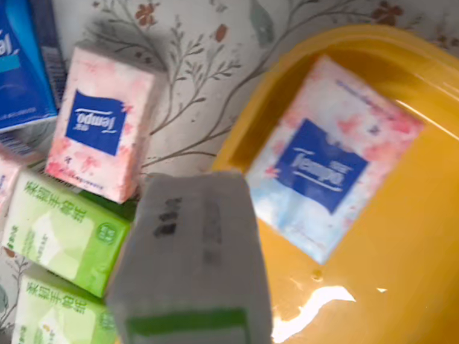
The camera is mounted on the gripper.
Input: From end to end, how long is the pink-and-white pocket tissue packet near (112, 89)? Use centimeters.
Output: Approximately 7.4 cm
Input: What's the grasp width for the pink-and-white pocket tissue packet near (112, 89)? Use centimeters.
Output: Approximately 5.3 cm
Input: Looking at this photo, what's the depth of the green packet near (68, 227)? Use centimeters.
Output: Approximately 24.7 cm
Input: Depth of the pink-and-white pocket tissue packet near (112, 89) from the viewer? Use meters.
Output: Approximately 0.231 m
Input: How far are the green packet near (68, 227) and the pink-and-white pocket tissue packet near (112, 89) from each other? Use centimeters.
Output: Approximately 8.4 cm
